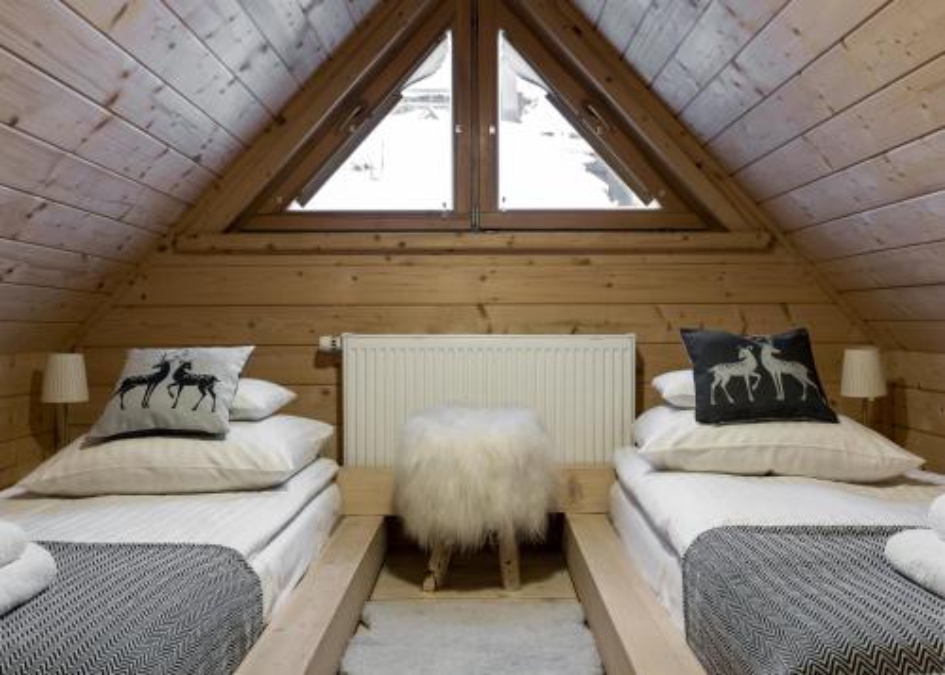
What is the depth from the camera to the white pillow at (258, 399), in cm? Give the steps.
Edges: (233, 398), (295, 398)
Real size parallel to the image plane ≈ 21.1 cm
Size in pixels = 295 − 233 = 62 px
Focal length ≈ 810 px
Depth = focal length × real size / size in pixels = 810 × 21.1 / 62 = 275.7 cm
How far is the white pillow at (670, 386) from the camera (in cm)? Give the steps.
Edges: (651, 386), (695, 386)
Real size parallel to the image plane ≈ 15.0 cm
Size in pixels = 695 − 651 = 44 px
Depth = focal length × real size / size in pixels = 810 × 15.0 / 44 = 276.1 cm
